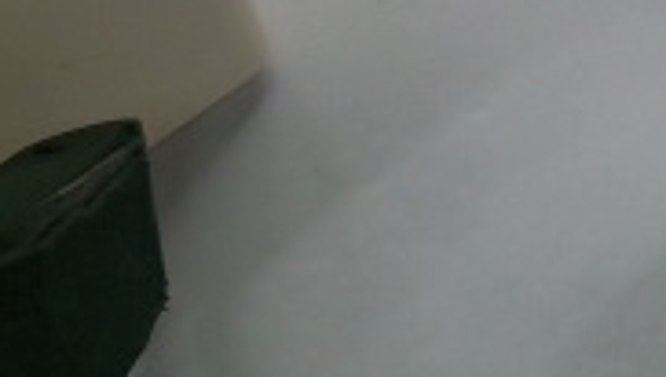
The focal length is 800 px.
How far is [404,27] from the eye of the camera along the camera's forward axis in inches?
4.84

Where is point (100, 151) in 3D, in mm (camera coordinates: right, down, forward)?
(-23, -4, 85)

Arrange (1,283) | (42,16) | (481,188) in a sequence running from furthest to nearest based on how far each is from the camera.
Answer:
(481,188), (42,16), (1,283)

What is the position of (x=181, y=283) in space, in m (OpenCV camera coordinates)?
(-0.020, 0.013, 0.112)

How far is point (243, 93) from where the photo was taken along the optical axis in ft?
0.402

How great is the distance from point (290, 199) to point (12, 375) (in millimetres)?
52

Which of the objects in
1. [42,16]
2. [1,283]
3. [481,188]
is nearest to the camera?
[1,283]

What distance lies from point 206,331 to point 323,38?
47 mm

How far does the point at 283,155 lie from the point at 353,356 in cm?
3.1

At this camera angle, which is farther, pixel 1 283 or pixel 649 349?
pixel 649 349

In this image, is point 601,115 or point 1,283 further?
point 601,115

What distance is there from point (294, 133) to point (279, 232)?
0.050 ft

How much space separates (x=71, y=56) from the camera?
0.297ft

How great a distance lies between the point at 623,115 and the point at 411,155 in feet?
0.104

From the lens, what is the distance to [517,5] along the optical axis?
121mm

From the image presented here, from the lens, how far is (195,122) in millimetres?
122

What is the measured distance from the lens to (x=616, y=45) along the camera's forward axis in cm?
11.6

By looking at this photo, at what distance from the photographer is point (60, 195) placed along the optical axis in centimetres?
7.6

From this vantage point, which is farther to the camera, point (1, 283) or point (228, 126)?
point (228, 126)

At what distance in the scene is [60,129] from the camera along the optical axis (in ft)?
0.305

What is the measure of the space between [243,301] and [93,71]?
0.036 m

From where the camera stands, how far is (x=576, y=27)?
0.118m

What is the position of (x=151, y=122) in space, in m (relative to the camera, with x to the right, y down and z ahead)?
(-0.024, -0.009, 0.114)
